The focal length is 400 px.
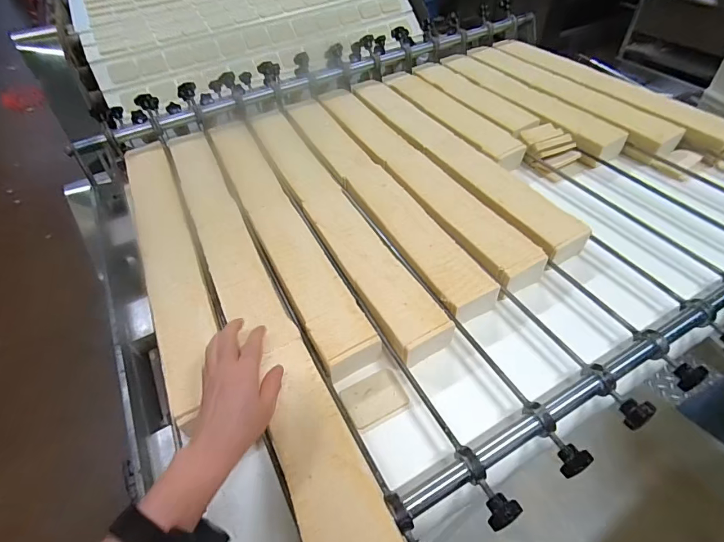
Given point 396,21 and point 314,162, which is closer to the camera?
point 314,162

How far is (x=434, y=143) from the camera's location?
2.648 ft

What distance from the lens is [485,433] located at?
1.588 feet

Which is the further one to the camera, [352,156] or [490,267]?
[352,156]

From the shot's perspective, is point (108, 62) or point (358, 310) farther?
point (108, 62)

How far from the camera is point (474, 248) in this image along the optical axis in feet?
2.026

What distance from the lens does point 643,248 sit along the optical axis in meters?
0.686

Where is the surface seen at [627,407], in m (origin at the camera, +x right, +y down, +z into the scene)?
(0.299, 0.155, 0.453)

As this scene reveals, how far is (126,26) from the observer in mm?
1290

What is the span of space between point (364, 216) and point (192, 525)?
1.587 feet

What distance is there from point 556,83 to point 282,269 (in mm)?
813

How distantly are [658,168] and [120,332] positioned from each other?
3.322ft

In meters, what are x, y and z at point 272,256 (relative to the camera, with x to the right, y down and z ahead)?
(-0.138, -0.023, 0.623)

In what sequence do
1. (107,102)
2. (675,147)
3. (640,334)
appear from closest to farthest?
(640,334) < (675,147) < (107,102)

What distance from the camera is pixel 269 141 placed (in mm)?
838

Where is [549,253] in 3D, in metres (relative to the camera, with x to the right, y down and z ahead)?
(0.285, -0.026, 0.611)

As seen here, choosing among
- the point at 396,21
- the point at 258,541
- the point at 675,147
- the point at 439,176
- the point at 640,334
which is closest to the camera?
the point at 258,541

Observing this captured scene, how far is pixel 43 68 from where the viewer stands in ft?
3.969

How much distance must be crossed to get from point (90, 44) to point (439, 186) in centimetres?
120.6

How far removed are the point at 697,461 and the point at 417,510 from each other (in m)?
0.777

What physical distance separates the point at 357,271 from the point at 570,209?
0.470 metres

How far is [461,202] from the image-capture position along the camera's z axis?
2.241 feet

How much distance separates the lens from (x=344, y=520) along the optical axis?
13.80 inches
